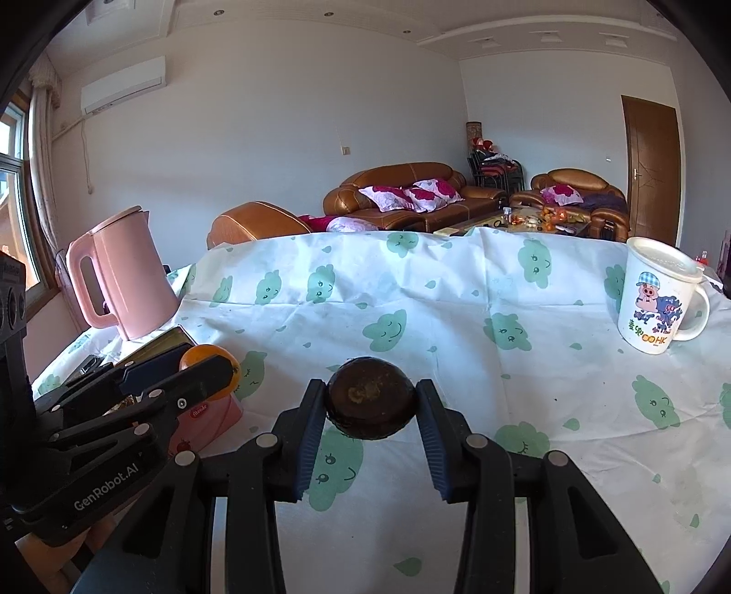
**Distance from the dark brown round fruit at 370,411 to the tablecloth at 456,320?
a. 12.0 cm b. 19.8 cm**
b

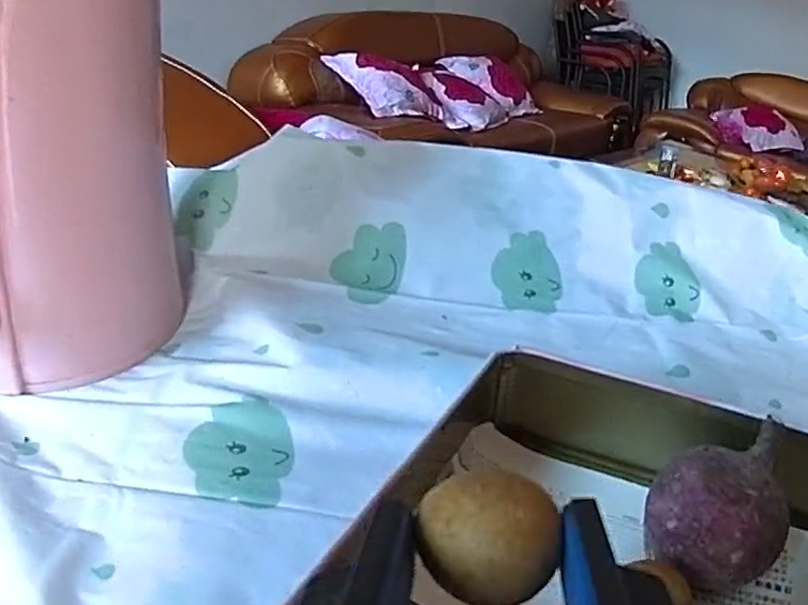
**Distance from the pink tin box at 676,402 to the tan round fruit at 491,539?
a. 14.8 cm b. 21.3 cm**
a

